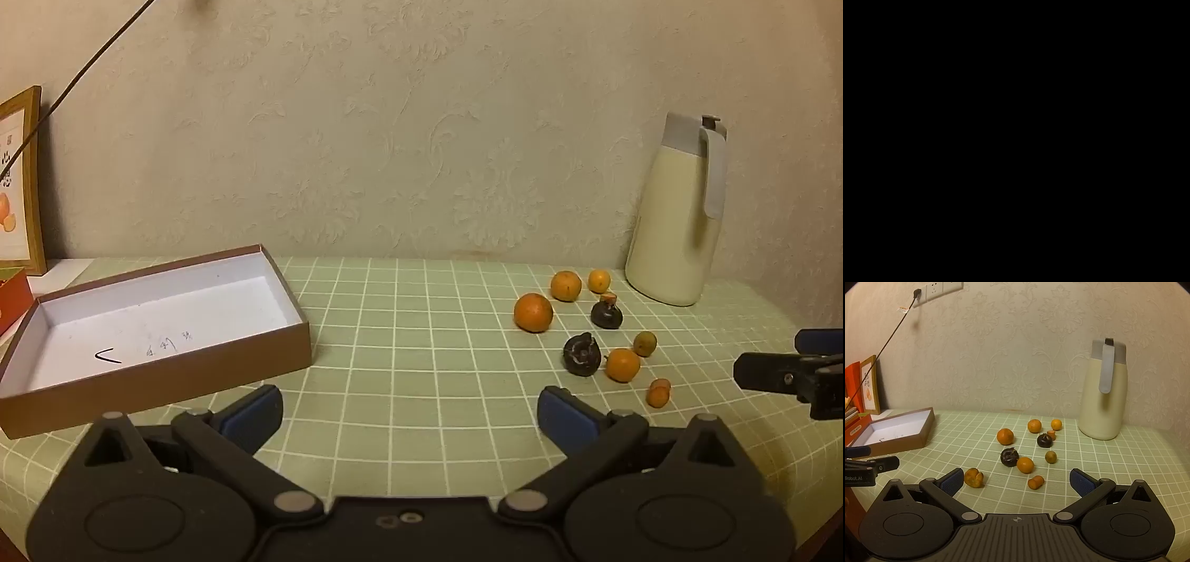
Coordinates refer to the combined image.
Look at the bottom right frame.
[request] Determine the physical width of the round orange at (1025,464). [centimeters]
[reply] 3.7 cm
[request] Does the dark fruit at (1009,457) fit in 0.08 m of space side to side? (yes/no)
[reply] yes
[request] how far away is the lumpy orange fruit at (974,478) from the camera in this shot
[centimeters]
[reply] 26.9 cm
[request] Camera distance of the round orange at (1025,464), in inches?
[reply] 11.9 in
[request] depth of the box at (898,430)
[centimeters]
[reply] 47.2 cm
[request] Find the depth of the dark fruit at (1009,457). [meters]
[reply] 0.327 m
